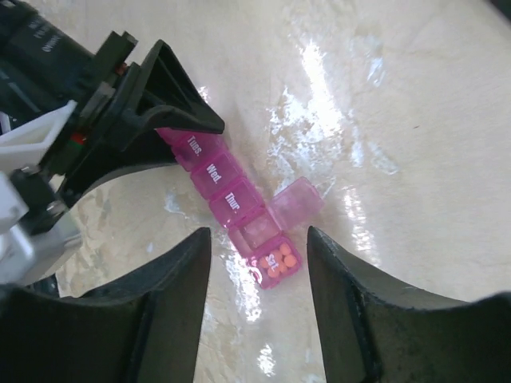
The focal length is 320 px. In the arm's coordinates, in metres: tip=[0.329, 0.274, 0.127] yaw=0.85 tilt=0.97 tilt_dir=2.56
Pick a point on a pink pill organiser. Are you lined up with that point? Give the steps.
Pink pill organiser: pixel (256, 225)
Spot straight below the gripper: (287, 229)
Error right in the image ≈ -0.025 m
Error up in the image ≈ 0.003 m
Image right, in the arm's axes = (cos(yaw), sin(yaw)) = (cos(0.85), sin(0.85)) = (0.660, 0.751)
Image up, in the arm's axes = (-sin(yaw), cos(yaw)) = (-0.751, 0.660)
Move = error right × image right + error up × image up = -0.025 × (0.660, 0.751) + 0.003 × (-0.751, 0.660) = (-0.019, -0.017) m
Target = tip + move = (0.329, 0.274) + (-0.019, -0.017) = (0.310, 0.257) m
Distance to move = √((-0.019)² + (-0.017)²) = 0.025 m
Lined up (within 0.02 m)? 0.025 ≥ 0.02, so no
